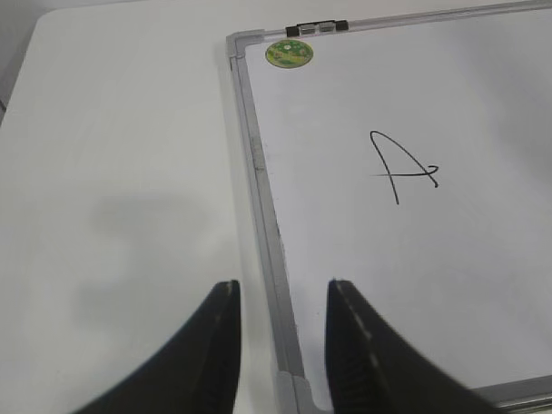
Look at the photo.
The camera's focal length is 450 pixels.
By what amount is the spot at x=91, y=135 deeper than the spot at x=246, y=326? Give it in centimeters. Format: JSON
=> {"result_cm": 13.1}
I want to know how far the spot at x=317, y=353 is from the spot at x=25, y=332. Give it in centimeters. Format: JSON
=> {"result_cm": 22.5}
Please estimate how far the spot at x=365, y=229 lies from the spot at x=3, y=322. Give it in centimeters. Format: JSON
=> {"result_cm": 30.6}
Distance, the spot at x=148, y=293 to the spot at x=91, y=135? Give it in centimeters. Format: JSON
=> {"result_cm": 20.8}
I'm trying to figure out if the spot at x=317, y=353 or the spot at x=365, y=229 is closer to the camera. Which? Format: JSON
=> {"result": "spot at x=317, y=353"}
